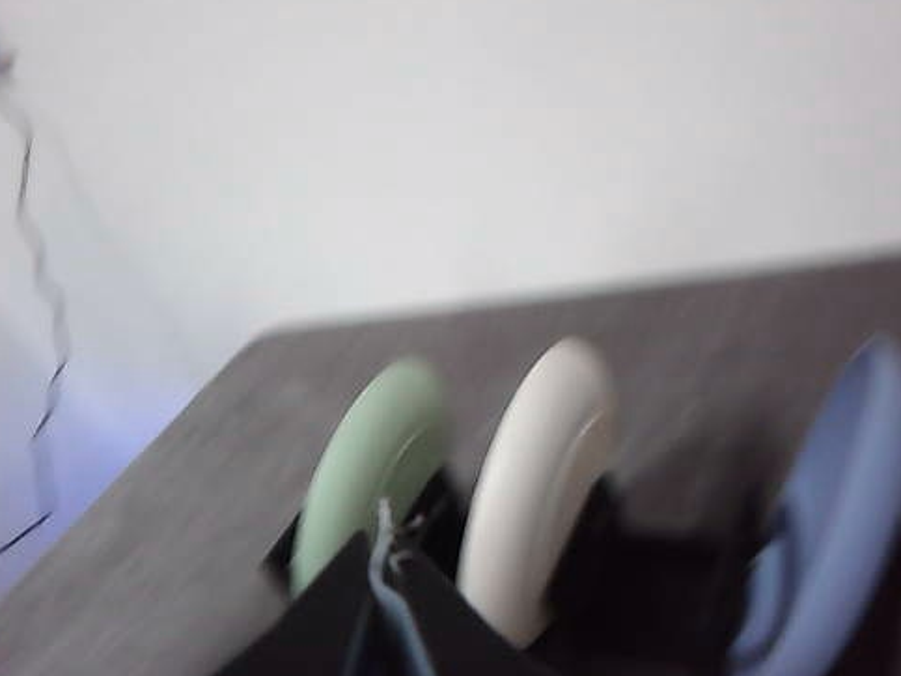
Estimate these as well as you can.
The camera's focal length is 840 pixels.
In the left-right direction, the green plate @ x=370, y=452 is displaced from the claw by seven millimetres left.
The green plate @ x=370, y=452 lies at roughly five hundred twenty-six millimetres from the camera.
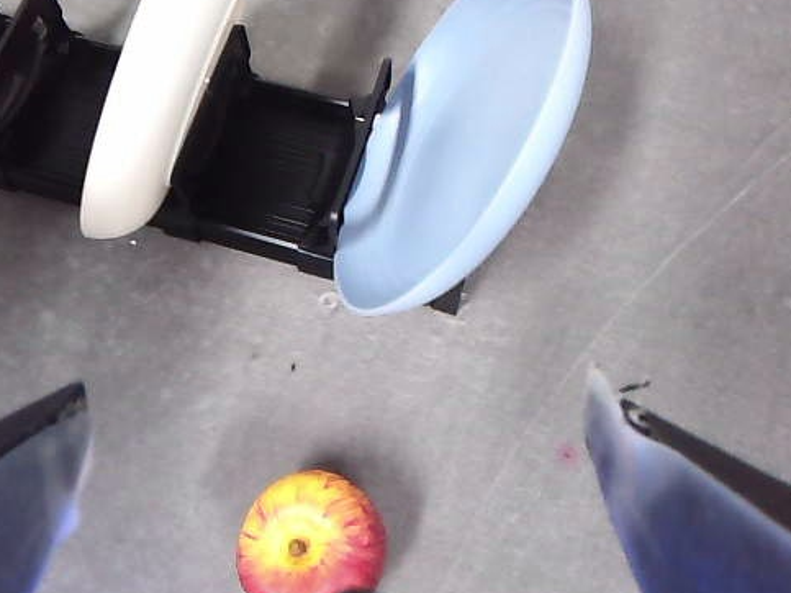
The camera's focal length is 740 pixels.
In the left-right direction, the apple @ x=311, y=547 is displaced from the claw by fourteen millimetres left.
The apple @ x=311, y=547 lies at roughly three hundred thirty-six millimetres from the camera.
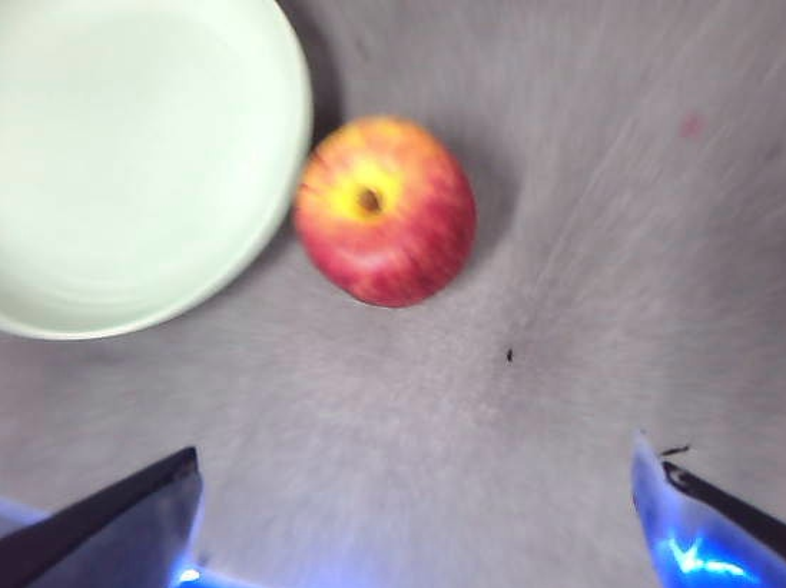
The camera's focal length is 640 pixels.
In the left-right direction, the plate @ x=112, y=159 is displaced from the claw by one hundred forty-nine millimetres left.
The apple @ x=385, y=211 lies at roughly two hundred thirty-eight millimetres from the camera.
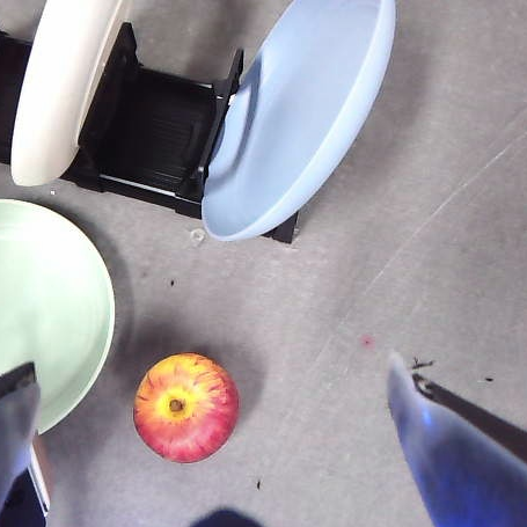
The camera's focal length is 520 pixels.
In the left-right direction, the blue plate @ x=301, y=110 is displaced from the claw by sixty millimetres right.
The cream-white plate @ x=64, y=87 lies at roughly two hundred eighty-seven millimetres from the camera.
